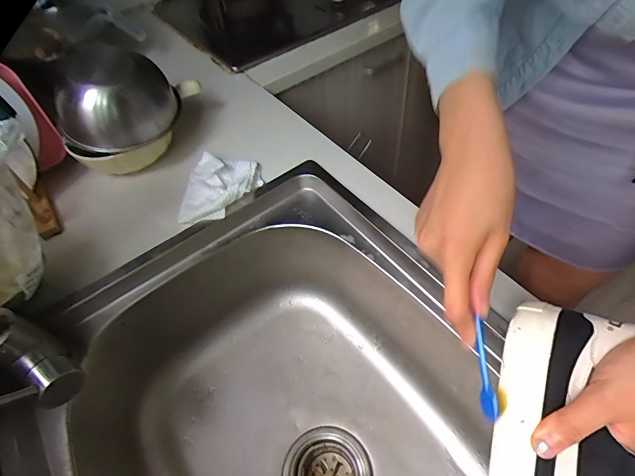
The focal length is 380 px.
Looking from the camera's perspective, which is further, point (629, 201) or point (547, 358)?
point (629, 201)

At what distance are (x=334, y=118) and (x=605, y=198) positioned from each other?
1.733 feet

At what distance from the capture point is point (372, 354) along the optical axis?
1.805 ft

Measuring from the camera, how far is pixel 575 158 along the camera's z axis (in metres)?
0.48

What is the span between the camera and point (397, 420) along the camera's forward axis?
503 millimetres

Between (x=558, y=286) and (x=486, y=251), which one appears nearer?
(x=486, y=251)

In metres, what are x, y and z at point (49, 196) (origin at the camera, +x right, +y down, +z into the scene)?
(-0.399, -0.061, 0.566)

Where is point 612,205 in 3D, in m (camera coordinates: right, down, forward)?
(0.374, -0.041, 0.482)

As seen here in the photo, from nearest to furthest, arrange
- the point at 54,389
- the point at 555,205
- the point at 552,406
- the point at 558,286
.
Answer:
the point at 552,406, the point at 54,389, the point at 555,205, the point at 558,286

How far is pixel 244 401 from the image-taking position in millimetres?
536

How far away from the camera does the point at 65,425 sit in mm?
379

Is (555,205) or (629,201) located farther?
(555,205)

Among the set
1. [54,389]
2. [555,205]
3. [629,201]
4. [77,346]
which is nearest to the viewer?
[54,389]

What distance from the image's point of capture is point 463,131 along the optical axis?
305mm

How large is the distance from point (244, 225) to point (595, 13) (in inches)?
15.87

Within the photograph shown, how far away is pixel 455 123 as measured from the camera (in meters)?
0.31

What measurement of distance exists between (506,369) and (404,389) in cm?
24.6

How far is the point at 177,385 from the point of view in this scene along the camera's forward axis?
0.53m

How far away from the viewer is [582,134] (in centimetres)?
46.6

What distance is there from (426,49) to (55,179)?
0.55 meters

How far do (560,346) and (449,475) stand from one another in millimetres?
268

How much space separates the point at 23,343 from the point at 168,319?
0.16 meters

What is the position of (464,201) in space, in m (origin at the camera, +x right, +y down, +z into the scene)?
(0.114, -0.028, 0.296)
